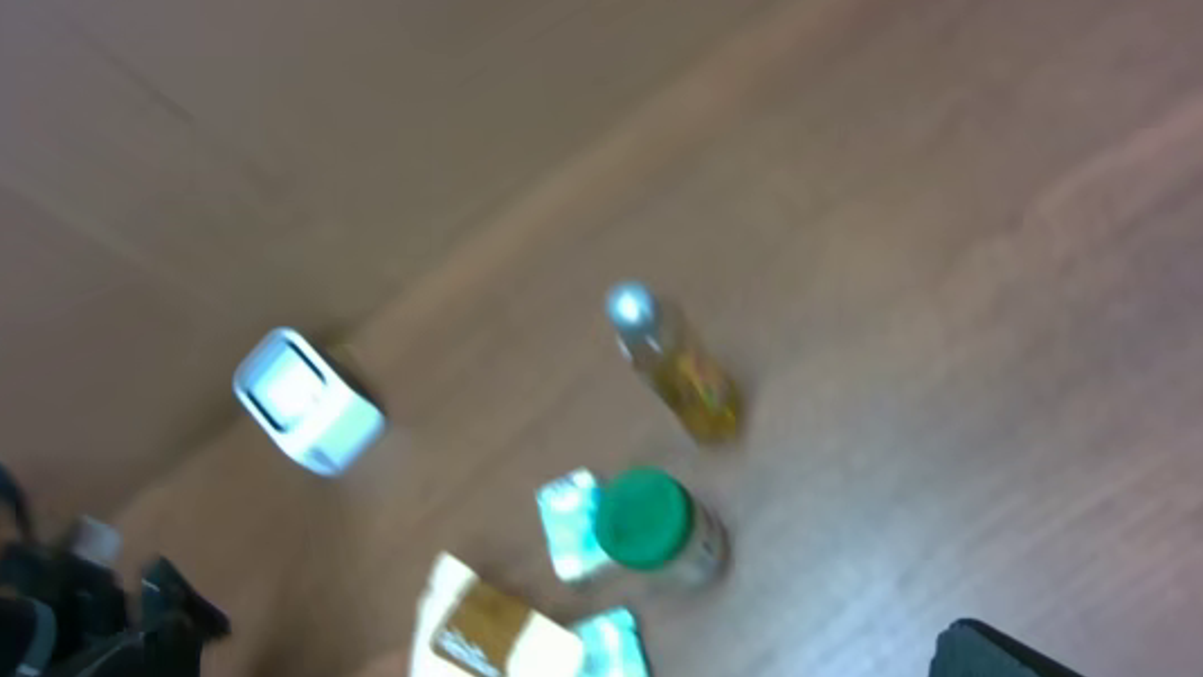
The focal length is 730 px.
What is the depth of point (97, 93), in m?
0.58
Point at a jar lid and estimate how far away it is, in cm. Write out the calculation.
Pixel: (644, 504)
Opposite edges: (644, 468), (644, 570)
Apparent span = 570 − 468 = 102 px
Real span ≈ 6.6 cm
Distance = focal length × real span / apparent span = 730 × 6.6 / 102 = 47.2 cm
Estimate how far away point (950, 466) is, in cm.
47.8
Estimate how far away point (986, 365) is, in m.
0.49
